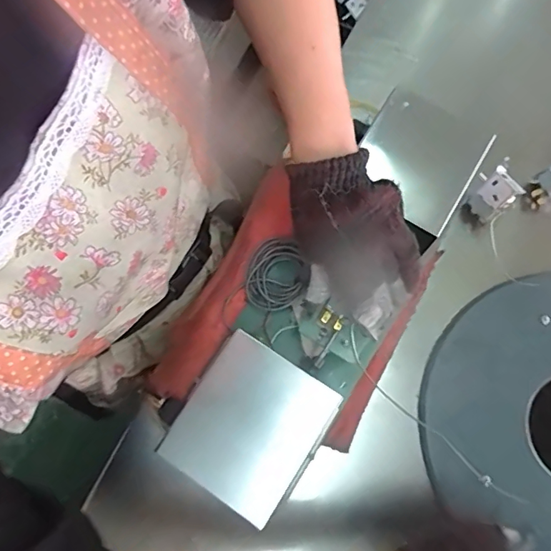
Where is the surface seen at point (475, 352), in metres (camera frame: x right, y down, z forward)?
(0.209, 0.080, 0.491)

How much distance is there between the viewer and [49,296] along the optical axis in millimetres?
265

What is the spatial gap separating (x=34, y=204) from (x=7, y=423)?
136 mm

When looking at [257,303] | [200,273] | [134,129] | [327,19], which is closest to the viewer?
[134,129]

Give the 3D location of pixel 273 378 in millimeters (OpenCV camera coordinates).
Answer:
(-3, 137, 621)

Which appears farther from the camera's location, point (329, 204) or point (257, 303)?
point (257, 303)

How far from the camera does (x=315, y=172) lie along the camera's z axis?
0.38 m

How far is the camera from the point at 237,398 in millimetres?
607

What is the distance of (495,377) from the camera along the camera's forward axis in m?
0.49

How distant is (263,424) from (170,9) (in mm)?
482

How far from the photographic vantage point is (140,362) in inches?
18.57

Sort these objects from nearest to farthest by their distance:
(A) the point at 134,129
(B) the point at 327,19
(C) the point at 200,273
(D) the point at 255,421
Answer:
1. (A) the point at 134,129
2. (B) the point at 327,19
3. (C) the point at 200,273
4. (D) the point at 255,421

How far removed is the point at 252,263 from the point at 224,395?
200mm

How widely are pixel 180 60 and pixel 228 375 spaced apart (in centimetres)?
42.2

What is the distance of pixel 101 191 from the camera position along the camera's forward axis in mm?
275

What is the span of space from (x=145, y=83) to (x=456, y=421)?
0.42 m

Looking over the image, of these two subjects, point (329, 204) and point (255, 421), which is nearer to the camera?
point (329, 204)

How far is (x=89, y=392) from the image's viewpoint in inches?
20.53

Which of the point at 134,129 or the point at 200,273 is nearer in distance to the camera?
the point at 134,129

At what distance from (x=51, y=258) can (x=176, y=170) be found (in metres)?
0.10

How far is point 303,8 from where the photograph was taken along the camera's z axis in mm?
367

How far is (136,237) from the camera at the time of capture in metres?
0.30

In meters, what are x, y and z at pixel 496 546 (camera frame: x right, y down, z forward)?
(0.169, 0.207, 0.358)
